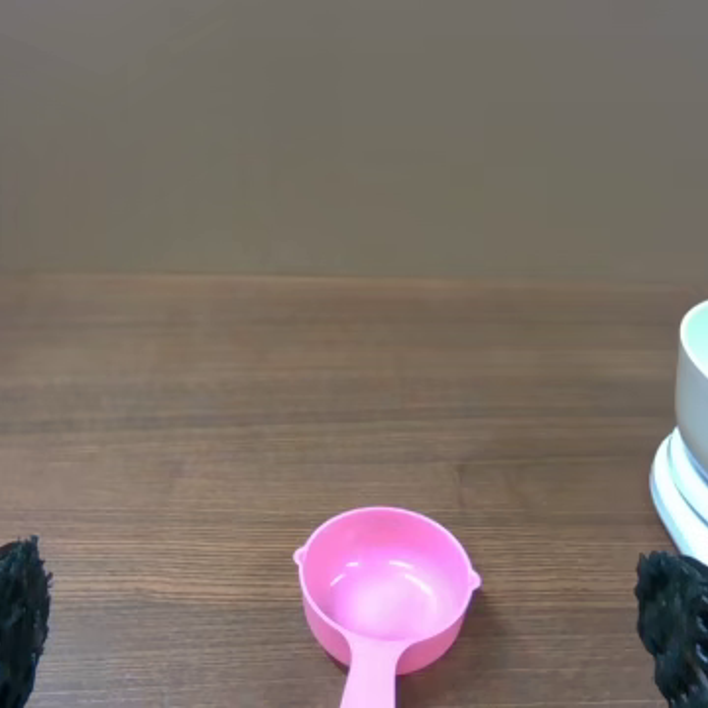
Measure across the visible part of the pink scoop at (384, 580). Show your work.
Physical size ~ 7.6 cm
Opposite edges: (357, 509), (419, 667)
Apparent size = sqrt((419 - 357)**2 + (667 - 509)**2) = 170 px
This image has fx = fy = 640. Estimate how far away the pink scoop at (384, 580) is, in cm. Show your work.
Depth = focal length * physical size / apparent size = 640 * 7.6 / 170 = 28.6 cm
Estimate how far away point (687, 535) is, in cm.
31.4
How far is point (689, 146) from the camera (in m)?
0.57
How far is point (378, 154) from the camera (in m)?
0.56
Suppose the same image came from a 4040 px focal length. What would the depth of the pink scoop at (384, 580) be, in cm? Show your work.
Depth = focal length * physical size / apparent size = 4040 * 7.6 / 170 = 180.6 cm
